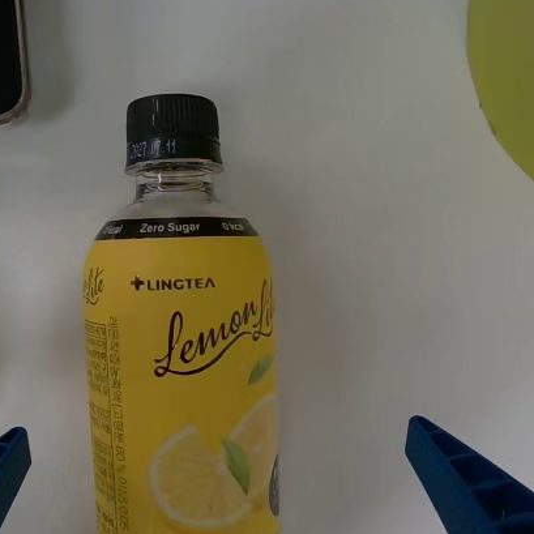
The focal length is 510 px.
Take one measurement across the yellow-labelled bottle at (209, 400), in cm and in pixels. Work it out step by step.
Physical size ~ 5.9 cm
Endpoints: (90, 404), (275, 398)
Size in the image = sqrt((275 - 90)**2 + (404 - 398)**2) = 185 px
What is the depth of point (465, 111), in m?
0.222
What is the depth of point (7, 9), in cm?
15.5
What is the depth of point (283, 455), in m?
0.221
